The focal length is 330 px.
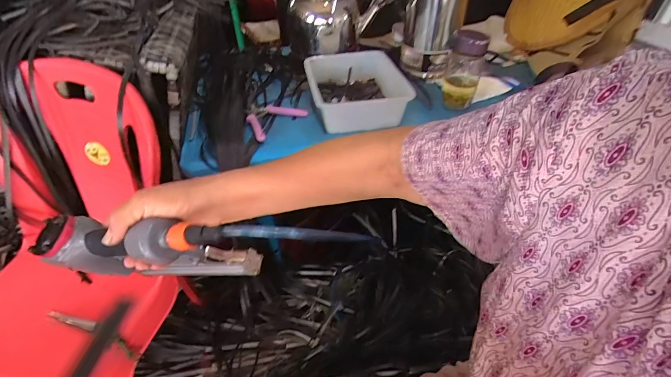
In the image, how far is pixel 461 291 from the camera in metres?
0.892

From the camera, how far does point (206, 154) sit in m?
0.651

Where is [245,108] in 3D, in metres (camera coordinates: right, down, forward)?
(-0.215, -0.192, 0.779)

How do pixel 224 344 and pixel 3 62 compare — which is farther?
pixel 224 344

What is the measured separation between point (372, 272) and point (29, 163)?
822mm

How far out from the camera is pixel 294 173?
0.364m

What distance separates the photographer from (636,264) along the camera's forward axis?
175mm

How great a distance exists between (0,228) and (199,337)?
49.1 cm

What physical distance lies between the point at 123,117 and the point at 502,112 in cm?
57.2

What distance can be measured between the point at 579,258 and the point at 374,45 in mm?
995

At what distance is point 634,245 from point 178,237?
349 millimetres

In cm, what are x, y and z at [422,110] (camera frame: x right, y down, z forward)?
(21.5, -19.4, 80.7)

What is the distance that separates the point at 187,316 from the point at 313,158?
28.20 inches

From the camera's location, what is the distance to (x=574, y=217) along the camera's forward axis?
0.660 feet

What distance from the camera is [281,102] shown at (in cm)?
83.0

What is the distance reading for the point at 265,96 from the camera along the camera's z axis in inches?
32.74

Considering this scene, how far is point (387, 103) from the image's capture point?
664mm

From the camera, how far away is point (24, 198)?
0.657 m

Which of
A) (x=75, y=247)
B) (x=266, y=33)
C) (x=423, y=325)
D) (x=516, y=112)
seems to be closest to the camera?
(x=516, y=112)

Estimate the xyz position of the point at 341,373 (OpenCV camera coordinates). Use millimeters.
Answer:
(14, 416, 733)

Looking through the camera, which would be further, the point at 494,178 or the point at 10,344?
the point at 10,344

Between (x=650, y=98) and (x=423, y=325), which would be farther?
(x=423, y=325)

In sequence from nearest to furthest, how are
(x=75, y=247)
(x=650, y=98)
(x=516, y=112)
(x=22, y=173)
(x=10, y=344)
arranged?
1. (x=650, y=98)
2. (x=516, y=112)
3. (x=75, y=247)
4. (x=10, y=344)
5. (x=22, y=173)
